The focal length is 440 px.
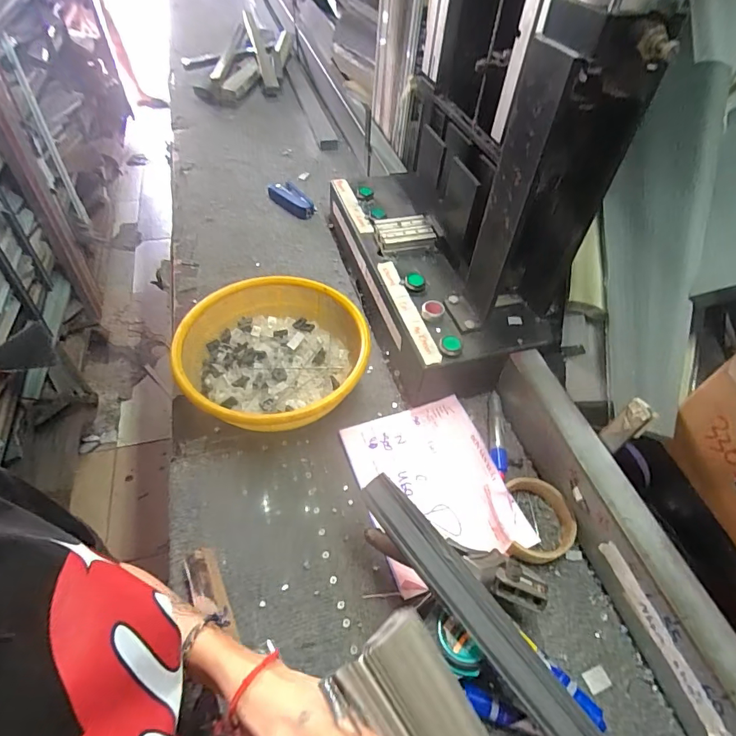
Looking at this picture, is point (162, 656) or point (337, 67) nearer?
point (162, 656)

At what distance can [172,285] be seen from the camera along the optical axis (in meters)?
0.677

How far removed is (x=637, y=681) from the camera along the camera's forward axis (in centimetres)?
39.7

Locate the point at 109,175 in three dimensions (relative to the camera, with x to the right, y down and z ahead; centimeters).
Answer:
(-119.5, -88.7, 201.5)

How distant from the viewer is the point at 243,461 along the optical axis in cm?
50.9

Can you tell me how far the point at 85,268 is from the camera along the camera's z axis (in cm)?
150.5

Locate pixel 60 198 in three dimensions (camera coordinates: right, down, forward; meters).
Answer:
(-0.970, -0.536, 1.379)

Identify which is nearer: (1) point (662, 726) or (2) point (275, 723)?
(2) point (275, 723)

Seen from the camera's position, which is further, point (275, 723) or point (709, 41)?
point (709, 41)

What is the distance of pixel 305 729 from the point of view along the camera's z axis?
0.242 m

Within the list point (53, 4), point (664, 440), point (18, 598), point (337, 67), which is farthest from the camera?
point (53, 4)

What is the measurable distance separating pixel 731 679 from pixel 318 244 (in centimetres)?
72.9

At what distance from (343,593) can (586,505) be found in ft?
0.856

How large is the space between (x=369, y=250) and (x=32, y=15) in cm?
151.8

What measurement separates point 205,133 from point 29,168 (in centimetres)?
58.9

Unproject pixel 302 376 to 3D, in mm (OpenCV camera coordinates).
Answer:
(-85, 11, 567)

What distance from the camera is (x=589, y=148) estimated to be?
431 mm

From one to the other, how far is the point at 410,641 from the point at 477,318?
397 millimetres

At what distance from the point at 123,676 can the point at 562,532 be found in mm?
422

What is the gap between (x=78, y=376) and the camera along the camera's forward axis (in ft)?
4.511

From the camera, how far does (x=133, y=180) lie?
7.037 feet

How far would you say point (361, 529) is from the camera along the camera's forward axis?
0.470 metres

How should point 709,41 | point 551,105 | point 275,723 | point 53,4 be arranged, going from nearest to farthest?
point 275,723 < point 551,105 < point 709,41 < point 53,4
